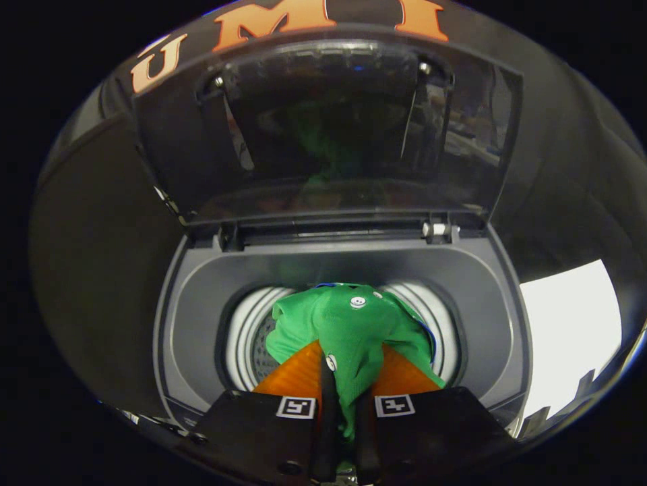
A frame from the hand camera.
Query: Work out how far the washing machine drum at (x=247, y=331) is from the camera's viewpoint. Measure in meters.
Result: The washing machine drum at (x=247, y=331) sits about 0.241 meters away.
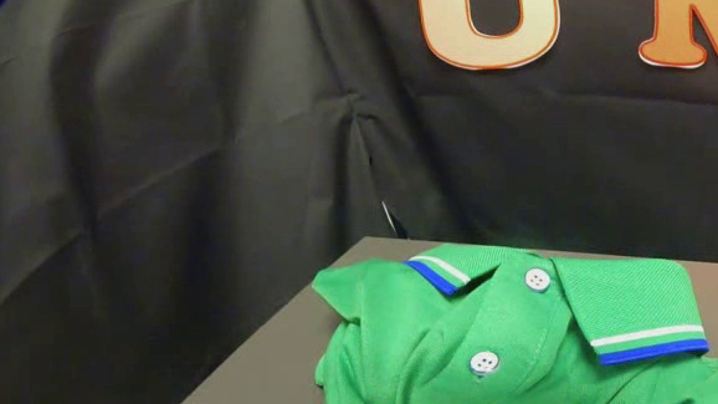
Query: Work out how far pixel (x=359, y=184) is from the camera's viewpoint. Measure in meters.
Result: Pixel (x=359, y=184) sits about 1.008 meters away.
